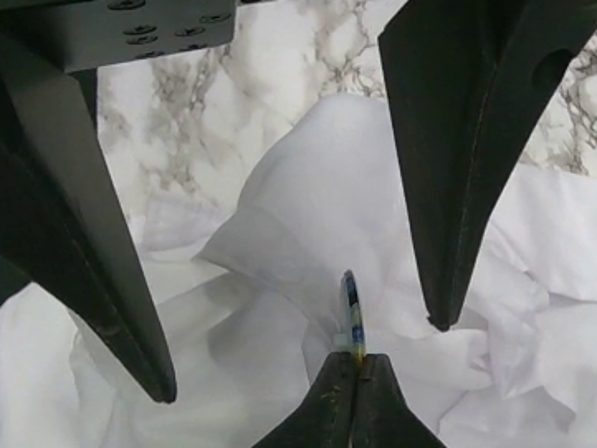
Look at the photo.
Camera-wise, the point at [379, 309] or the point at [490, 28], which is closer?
The point at [490, 28].
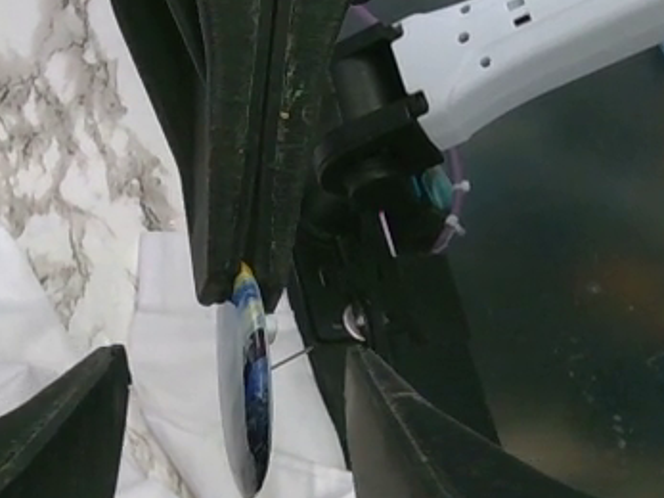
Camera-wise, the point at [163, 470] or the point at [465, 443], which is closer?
The point at [465, 443].
